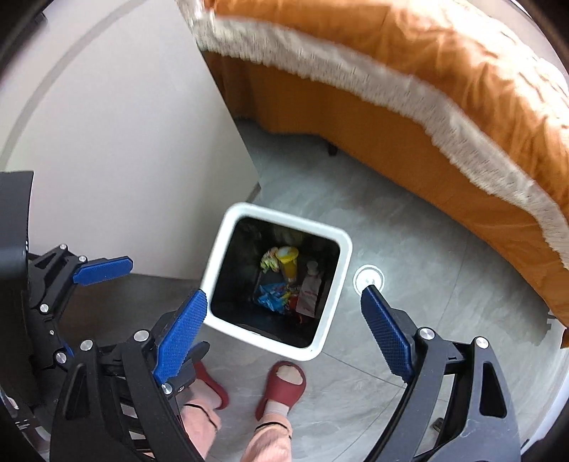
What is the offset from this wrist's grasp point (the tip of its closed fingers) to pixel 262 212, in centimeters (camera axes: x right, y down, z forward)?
(-3.4, -7.0, 22.1)

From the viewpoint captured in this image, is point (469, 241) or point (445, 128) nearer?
point (445, 128)

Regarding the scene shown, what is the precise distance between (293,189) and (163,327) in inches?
24.86

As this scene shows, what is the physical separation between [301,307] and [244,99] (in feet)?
1.958

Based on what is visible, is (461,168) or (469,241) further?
(469,241)

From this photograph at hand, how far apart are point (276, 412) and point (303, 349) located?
1.085 feet

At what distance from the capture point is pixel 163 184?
29.4 centimetres

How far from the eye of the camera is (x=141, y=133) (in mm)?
210

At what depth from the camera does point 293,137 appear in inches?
28.58

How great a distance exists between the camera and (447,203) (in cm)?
43.9

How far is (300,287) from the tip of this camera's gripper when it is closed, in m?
0.444

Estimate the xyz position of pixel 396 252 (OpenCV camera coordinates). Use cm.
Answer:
(33.6, 5.7, 58.9)

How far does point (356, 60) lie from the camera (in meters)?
0.243

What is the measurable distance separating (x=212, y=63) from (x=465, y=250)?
0.941 metres

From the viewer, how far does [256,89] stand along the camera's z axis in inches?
17.42

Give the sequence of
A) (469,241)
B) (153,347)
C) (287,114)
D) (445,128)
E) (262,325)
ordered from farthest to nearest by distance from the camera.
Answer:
1. (469,241)
2. (287,114)
3. (262,325)
4. (445,128)
5. (153,347)

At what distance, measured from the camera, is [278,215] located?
34.5cm

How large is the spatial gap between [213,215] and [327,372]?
532mm

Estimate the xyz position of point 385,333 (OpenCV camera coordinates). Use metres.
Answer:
(0.043, 0.042, 0.078)

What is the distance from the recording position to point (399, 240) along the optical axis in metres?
0.596

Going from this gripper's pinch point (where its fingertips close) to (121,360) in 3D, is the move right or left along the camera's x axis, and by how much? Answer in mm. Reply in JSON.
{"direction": "left", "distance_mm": 59}

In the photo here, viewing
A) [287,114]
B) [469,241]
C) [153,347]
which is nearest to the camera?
[153,347]

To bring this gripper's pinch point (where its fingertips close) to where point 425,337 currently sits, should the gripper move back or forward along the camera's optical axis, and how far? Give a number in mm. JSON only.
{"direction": "back", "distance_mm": 67}

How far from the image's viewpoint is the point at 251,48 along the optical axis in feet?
0.970

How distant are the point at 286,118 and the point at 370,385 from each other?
0.800 m

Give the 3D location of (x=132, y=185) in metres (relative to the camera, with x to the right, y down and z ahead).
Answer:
(-0.205, -0.065, 0.239)

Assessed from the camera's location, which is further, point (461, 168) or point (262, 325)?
point (262, 325)
